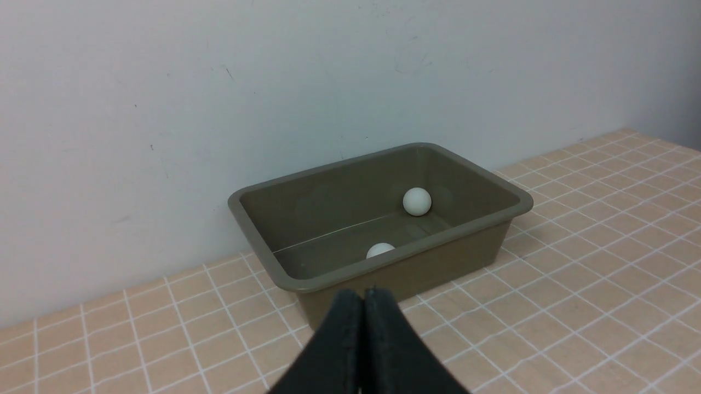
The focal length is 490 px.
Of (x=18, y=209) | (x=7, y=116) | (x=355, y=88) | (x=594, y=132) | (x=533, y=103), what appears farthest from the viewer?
(x=594, y=132)

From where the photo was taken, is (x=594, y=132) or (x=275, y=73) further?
(x=594, y=132)

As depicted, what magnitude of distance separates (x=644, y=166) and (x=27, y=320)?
0.887 metres

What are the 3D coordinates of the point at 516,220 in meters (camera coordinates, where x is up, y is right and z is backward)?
(-0.023, 0.224, -0.678)

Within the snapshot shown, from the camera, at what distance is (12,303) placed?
0.555 meters

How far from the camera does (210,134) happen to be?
57.8cm

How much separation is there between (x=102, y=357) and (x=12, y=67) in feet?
0.967

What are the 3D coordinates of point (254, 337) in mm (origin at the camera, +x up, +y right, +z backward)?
(-140, -103, -517)

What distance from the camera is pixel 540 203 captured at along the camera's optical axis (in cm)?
71.1

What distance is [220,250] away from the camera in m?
0.651

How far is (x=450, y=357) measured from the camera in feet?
1.558

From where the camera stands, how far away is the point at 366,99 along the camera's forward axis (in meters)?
0.655

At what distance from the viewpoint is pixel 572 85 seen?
32.33 inches

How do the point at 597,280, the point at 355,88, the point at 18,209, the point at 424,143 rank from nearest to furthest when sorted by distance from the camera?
the point at 18,209 < the point at 597,280 < the point at 355,88 < the point at 424,143

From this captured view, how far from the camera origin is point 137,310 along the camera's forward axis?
0.568 m

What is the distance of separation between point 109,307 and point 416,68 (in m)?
0.486

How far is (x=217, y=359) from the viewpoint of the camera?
1.624ft

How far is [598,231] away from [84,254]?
2.063ft

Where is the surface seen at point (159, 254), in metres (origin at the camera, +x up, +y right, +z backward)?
(-0.063, -0.239, -0.613)

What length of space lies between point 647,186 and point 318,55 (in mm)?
519

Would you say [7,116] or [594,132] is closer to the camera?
[7,116]

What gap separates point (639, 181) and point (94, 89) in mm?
740

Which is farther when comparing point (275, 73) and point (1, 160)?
point (275, 73)
